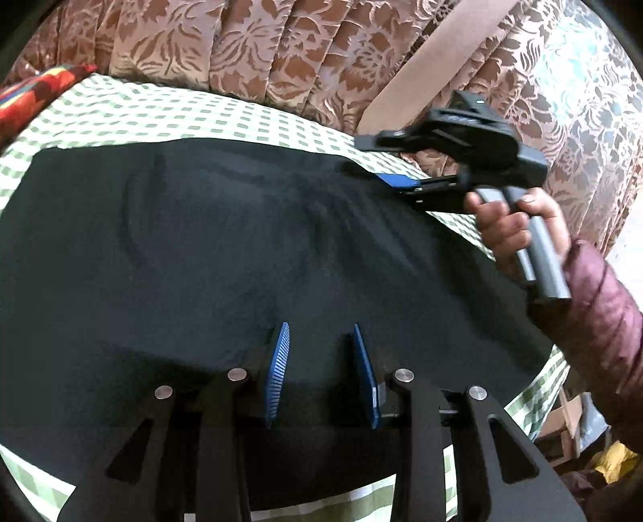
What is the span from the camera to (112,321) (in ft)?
0.27

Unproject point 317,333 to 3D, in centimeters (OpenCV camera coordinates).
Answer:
(-0.2, 3.4, 12.8)

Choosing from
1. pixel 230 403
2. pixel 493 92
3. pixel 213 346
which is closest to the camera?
pixel 230 403

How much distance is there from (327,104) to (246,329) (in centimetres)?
43.4

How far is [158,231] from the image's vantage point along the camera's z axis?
11.8cm

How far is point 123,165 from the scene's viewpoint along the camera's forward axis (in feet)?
0.41

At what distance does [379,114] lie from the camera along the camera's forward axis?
40.3 centimetres

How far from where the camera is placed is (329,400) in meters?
0.11

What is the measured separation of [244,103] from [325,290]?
0.35 m

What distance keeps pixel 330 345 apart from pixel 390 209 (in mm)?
140

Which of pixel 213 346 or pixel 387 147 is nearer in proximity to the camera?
pixel 213 346

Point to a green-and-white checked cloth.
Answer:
[133,117]

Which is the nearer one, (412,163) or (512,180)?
(512,180)

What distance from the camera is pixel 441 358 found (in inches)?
5.93

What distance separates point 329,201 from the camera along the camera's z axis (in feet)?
0.62

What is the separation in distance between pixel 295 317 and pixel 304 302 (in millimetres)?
11

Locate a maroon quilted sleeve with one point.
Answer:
(599, 321)

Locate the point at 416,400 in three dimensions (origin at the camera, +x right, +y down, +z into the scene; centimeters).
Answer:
(2.8, 3.9, 6.2)

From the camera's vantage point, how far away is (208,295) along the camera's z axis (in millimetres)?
114
